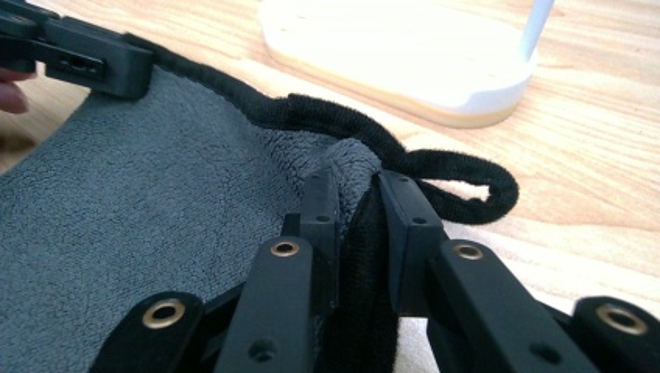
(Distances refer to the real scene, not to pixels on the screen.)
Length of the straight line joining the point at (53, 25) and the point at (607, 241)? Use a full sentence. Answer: Between the point at (53, 25) and the point at (607, 241), the distance is 24.3 cm.
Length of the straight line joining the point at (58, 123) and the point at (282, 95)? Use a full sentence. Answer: Between the point at (58, 123) and the point at (282, 95), the distance is 13.7 cm.
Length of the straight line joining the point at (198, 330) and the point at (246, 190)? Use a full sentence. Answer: Between the point at (198, 330) and the point at (246, 190), the distance is 7.9 cm.
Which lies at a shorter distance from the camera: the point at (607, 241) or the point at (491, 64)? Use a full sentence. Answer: Of the point at (607, 241) and the point at (491, 64), nearest the camera position is the point at (607, 241).
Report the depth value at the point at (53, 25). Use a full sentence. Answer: The point at (53, 25) appears at a camera distance of 14.2 cm.
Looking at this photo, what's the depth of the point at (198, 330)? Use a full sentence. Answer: The point at (198, 330) lies at roughly 5.4 cm from the camera.
